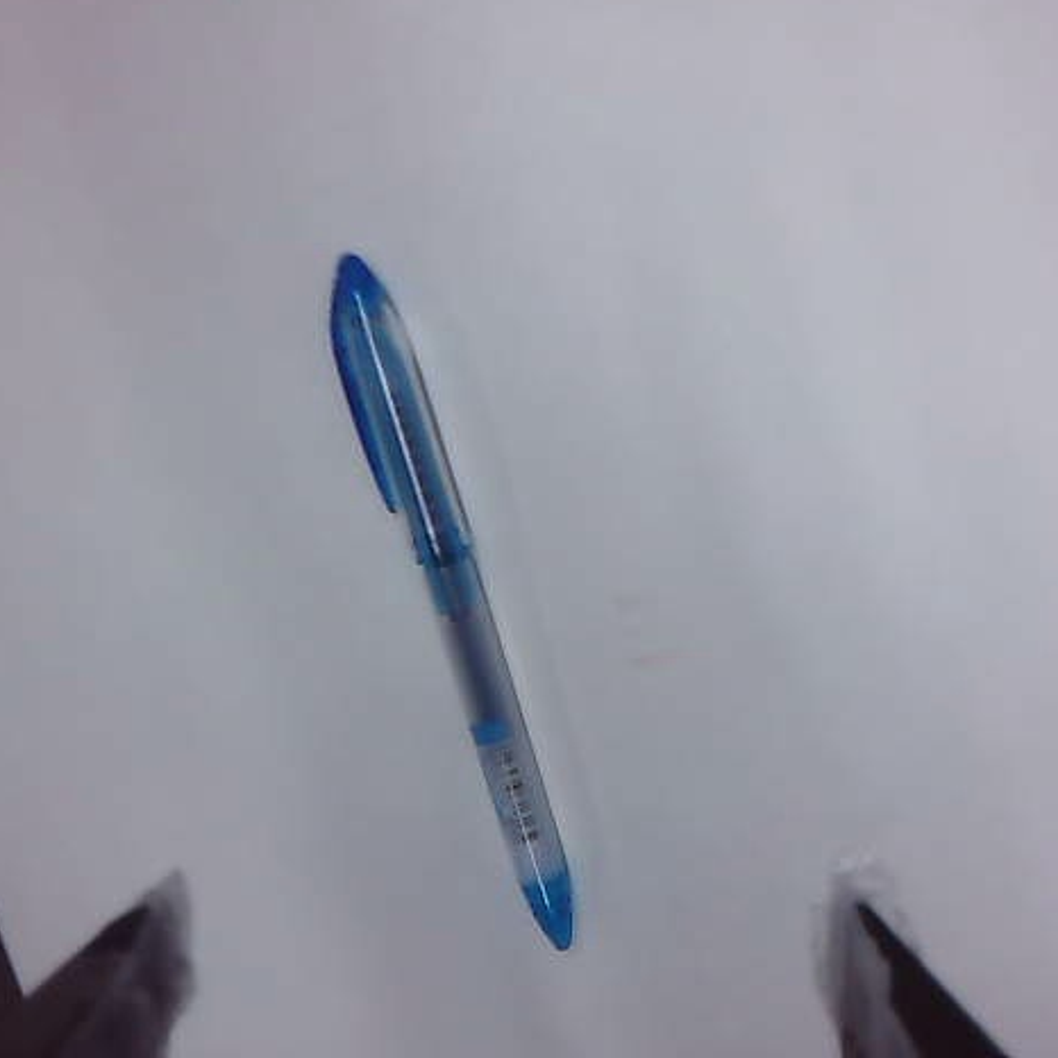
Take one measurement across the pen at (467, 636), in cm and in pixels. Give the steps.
Actual size ≈ 15.5 cm
Edges: (342, 259), (571, 946)
Size in pixels = √((571 - 342)² + (946 - 259)²) = 724 px
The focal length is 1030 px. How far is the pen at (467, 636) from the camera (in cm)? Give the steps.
Depth = focal length × actual size / size in pixels = 1030 × 15.5 / 724 = 22.1 cm
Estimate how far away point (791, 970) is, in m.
0.23
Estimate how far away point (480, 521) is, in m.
0.23
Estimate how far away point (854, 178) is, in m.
0.22
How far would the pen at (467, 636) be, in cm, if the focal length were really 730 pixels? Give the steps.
Depth = focal length × actual size / size in pixels = 730 × 15.5 / 724 = 15.6 cm
